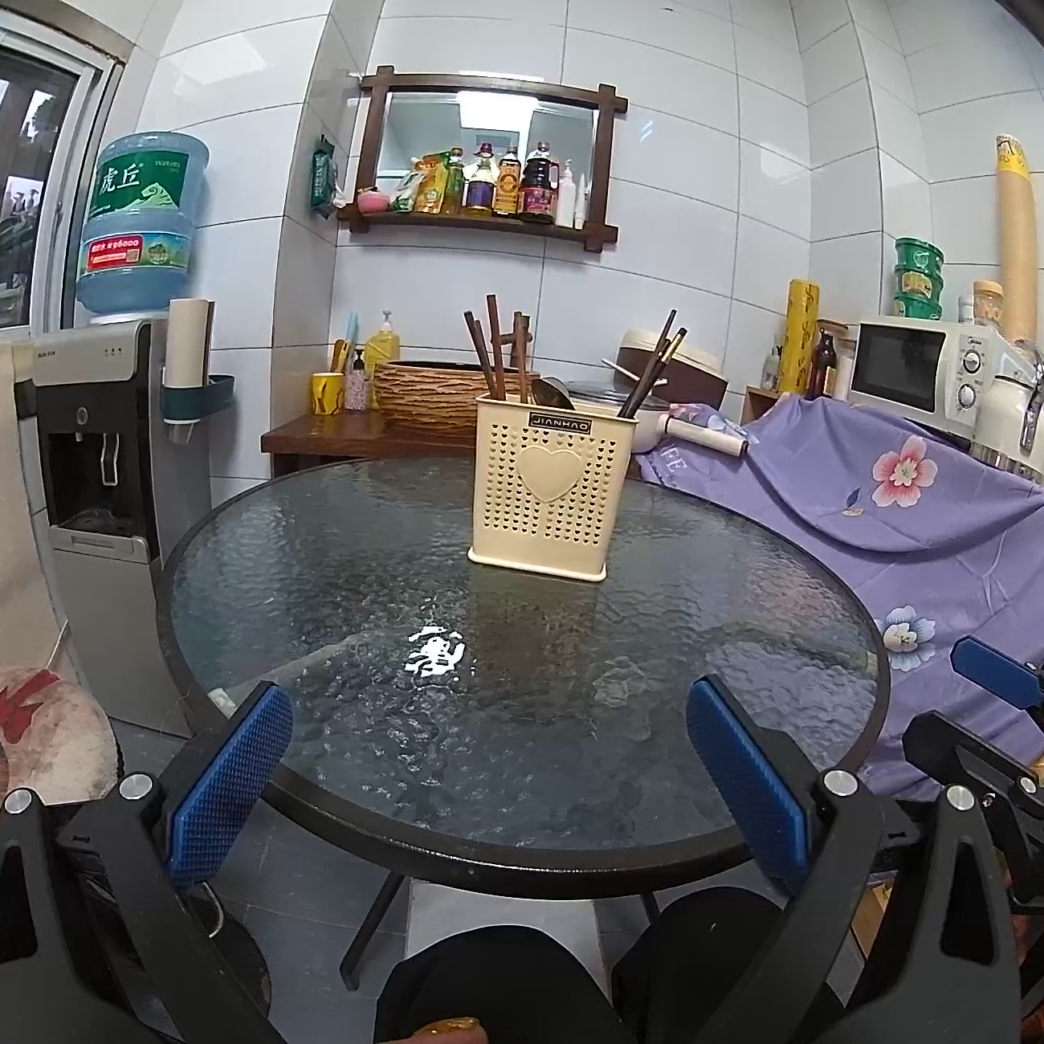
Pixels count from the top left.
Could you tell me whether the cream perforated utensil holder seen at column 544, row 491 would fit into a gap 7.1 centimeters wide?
no
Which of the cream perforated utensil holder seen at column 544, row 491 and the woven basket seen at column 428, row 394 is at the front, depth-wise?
the cream perforated utensil holder
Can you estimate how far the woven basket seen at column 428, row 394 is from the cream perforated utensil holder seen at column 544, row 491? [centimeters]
60.9 centimeters
